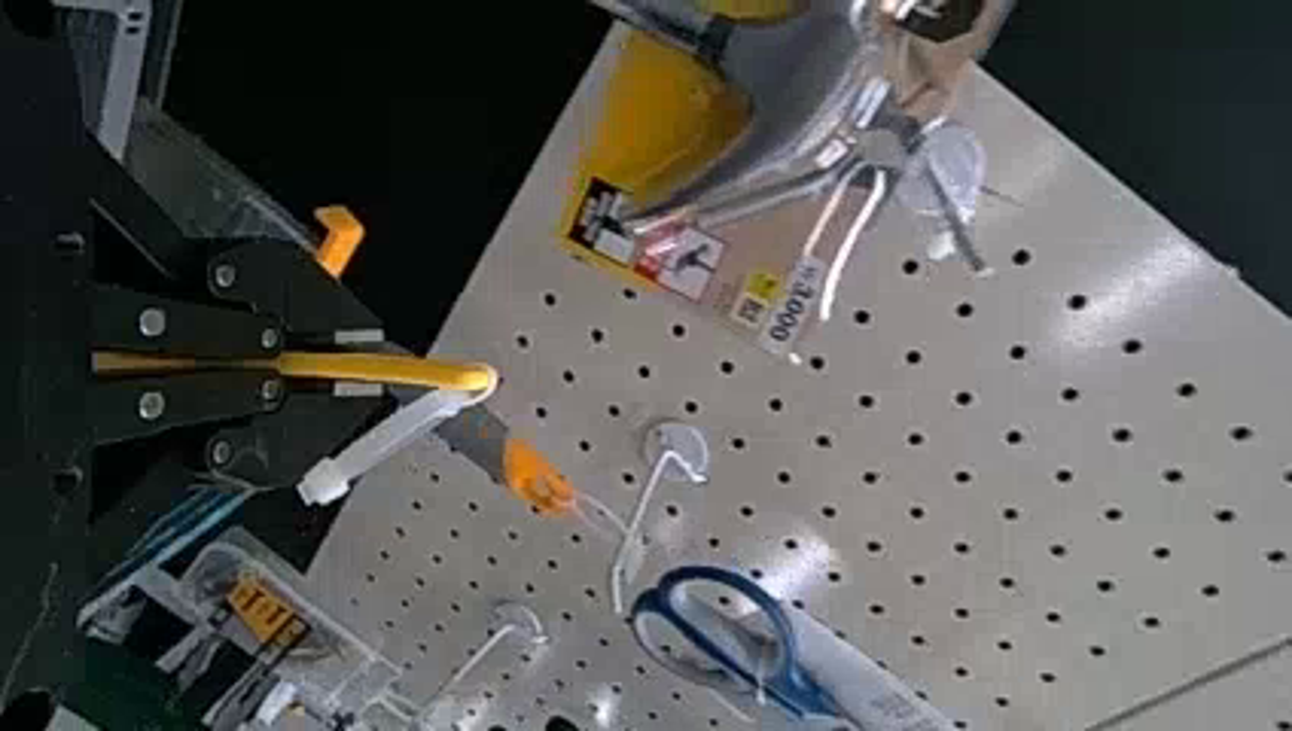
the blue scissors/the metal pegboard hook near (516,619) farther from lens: The metal pegboard hook
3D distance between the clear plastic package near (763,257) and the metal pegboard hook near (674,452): 15 centimetres
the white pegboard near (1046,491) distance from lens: 30 centimetres
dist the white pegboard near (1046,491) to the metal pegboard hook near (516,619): 31 centimetres
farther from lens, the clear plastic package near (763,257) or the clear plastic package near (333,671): The clear plastic package near (333,671)
